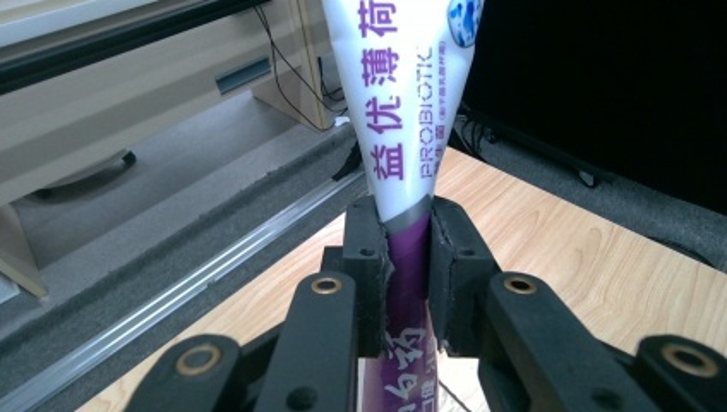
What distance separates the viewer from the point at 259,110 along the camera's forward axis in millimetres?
1869

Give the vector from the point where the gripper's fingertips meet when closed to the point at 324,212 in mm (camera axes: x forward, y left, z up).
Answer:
(1246, 151, -13)

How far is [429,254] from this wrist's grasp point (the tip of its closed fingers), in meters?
0.020

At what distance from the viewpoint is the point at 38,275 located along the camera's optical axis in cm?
121.4

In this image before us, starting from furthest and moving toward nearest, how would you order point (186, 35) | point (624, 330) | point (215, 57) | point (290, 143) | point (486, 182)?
point (290, 143), point (215, 57), point (186, 35), point (486, 182), point (624, 330)

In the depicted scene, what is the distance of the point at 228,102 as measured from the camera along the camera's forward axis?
1953 mm

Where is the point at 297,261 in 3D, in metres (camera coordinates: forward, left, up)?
(0.428, 0.076, -0.064)

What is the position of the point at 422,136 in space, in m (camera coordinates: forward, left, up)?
(0.086, -0.014, 0.016)

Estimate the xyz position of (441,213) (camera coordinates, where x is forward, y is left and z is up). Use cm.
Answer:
(9.4, -2.0, -0.2)

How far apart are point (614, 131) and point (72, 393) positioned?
5.570 ft

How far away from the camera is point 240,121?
5.956 feet

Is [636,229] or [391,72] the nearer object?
[391,72]

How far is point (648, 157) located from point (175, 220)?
156.8 centimetres

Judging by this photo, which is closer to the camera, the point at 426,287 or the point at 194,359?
the point at 194,359

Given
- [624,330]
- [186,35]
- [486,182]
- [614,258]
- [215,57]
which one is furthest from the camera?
[215,57]

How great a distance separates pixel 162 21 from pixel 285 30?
61.3 centimetres

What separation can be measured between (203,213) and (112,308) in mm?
417

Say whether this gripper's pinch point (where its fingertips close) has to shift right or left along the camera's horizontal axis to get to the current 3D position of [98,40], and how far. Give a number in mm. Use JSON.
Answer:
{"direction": "left", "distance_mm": 538}

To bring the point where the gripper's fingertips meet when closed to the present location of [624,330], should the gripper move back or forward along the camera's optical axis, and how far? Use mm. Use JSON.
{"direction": "forward", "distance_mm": 225}

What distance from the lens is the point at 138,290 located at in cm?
116.4

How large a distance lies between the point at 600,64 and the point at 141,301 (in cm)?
152.1

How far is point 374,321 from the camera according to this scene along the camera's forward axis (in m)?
0.080

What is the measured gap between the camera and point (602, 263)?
1.279 ft

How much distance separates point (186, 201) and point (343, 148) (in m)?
0.665

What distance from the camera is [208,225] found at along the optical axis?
4.393ft

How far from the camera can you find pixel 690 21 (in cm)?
84.6

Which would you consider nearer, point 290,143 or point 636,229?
point 636,229
